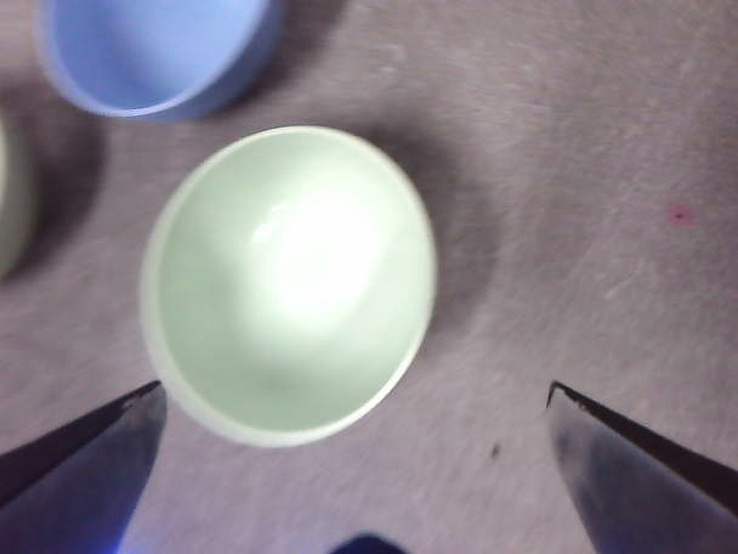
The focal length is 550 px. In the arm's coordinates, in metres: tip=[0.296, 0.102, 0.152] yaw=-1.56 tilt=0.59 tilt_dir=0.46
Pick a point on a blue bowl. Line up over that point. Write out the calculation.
Blue bowl: at (151, 60)
Where the gripper would land: (436, 386)
Gap right in the image ≈ -0.166 m
Gap up in the image ≈ 0.188 m
Image right, in the arm's axes = (cos(yaw), sin(yaw)) = (cos(-1.56), sin(-1.56)) = (0.011, -1.000)
Image up, in the arm's axes = (-sin(yaw), cos(yaw)) = (1.000, 0.011)
Move = gap right × image right + gap up × image up = -0.166 × (0.011, -1.000) + 0.188 × (1.000, 0.011) = (0.186, 0.168) m
Goal = tip + move = (0.296, 0.102) + (0.186, 0.168) = (0.482, 0.270) m
Length of the move = √(0.186² + 0.168²) = 0.251 m
Lined up to begin with (within 0.02 m)? 0.251 ≥ 0.02, so no
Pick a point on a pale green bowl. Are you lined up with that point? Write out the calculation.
Pale green bowl: at (289, 273)
Where the gripper would land: (436, 386)
Gap right in the image ≈ -0.076 m
Gap up in the image ≈ 0.058 m
Image right, in the arm's axes = (cos(yaw), sin(yaw)) = (cos(-1.56), sin(-1.56)) = (0.011, -1.000)
Image up, in the arm's axes = (-sin(yaw), cos(yaw)) = (1.000, 0.011)
Move = gap right × image right + gap up × image up = -0.076 × (0.011, -1.000) + 0.058 × (1.000, 0.011) = (0.057, 0.077) m
Goal = tip + move = (0.296, 0.102) + (0.057, 0.077) = (0.353, 0.179) m
Length of the move = √(0.057² + 0.077²) = 0.096 m
Lined up (within 0.02 m)? 0.096 ≥ 0.02, so no
